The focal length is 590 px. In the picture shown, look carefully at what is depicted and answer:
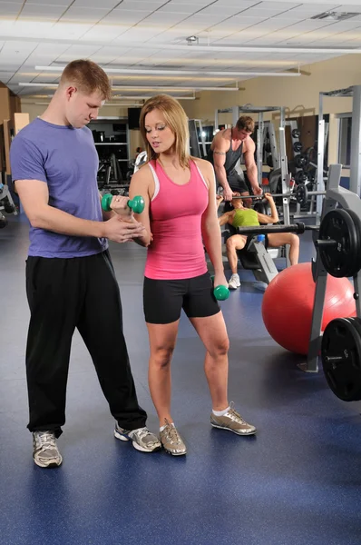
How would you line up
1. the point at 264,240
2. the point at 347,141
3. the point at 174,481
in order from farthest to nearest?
1. the point at 347,141
2. the point at 264,240
3. the point at 174,481

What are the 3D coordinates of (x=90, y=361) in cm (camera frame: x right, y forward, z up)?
(-40, 262, -40)

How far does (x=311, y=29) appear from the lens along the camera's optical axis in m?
6.80

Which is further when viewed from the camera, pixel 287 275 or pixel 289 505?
pixel 287 275

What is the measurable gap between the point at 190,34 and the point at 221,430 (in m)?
6.18

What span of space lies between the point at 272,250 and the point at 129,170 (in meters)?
8.35

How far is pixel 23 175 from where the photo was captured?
1.49 m

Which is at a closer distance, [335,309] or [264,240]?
[335,309]

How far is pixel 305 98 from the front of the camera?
9906mm

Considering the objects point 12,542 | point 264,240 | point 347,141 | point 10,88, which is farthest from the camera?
point 10,88

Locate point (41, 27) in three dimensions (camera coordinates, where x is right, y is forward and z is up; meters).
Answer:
(-1.56, 6.58, 2.74)

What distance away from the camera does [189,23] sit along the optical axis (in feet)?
21.0

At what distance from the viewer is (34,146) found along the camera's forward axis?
1.50 metres

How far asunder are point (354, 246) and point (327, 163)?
790 centimetres

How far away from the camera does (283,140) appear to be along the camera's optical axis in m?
4.78

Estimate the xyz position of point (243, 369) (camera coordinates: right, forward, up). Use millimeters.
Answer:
(271, 2518, -415)

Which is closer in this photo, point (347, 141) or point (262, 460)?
point (262, 460)

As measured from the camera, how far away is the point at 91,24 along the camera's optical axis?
6.40 m

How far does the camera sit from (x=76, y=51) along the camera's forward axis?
832cm

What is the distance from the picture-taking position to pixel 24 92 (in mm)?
13492

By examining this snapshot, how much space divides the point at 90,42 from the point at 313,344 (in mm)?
5996

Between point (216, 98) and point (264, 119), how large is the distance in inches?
96.3

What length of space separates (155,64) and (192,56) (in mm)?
1130
